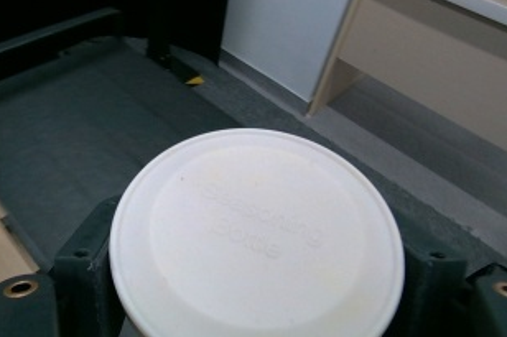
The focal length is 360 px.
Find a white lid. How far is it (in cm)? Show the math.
Location: (257, 249)
Opposite edges: (111, 258), (404, 258)
Size in pixels = 404 − 111 = 293 px
Physical size ≈ 6.0 cm
Depth = focal length × physical size / size in pixels = 360 × 6.0 / 293 = 7.4 cm
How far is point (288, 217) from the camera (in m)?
0.080
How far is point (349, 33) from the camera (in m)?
1.595
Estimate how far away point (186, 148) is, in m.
0.090
